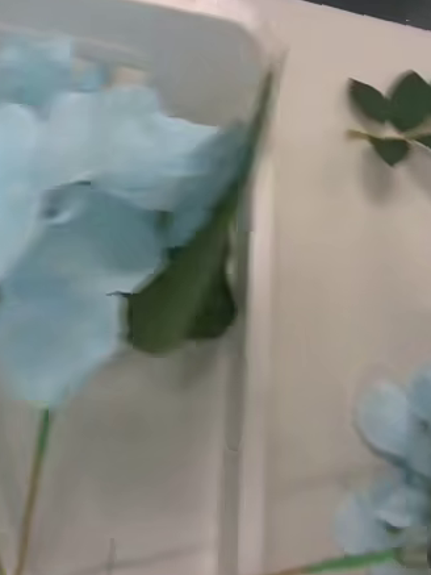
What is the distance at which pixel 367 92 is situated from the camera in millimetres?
376

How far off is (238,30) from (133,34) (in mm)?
48

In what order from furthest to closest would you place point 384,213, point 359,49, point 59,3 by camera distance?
1. point 359,49
2. point 384,213
3. point 59,3

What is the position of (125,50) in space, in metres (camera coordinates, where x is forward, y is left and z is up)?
(0.240, 0.043, 0.112)

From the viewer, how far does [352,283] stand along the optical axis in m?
0.33

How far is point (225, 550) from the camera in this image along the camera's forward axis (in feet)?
0.84

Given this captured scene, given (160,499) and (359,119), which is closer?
(160,499)

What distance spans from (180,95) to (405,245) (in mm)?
183

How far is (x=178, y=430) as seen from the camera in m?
0.27

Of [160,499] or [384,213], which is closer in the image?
[160,499]

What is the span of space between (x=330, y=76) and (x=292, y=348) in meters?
0.21

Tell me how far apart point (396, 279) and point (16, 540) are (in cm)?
26.4

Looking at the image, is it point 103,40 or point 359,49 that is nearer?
point 103,40

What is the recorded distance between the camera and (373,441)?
0.30 m

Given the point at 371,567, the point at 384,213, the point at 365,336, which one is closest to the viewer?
the point at 371,567

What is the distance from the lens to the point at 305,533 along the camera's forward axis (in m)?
0.28

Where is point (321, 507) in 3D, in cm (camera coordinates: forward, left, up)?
(28.4, -5.8, -12.0)

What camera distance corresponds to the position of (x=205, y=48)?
0.781 ft

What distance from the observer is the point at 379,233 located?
1.138 ft

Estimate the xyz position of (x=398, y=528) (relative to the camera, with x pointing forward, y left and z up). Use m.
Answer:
(0.289, -0.102, -0.134)

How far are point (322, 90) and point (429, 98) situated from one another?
0.08m

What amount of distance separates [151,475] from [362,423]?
0.13 meters

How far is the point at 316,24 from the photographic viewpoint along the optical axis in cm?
39.5
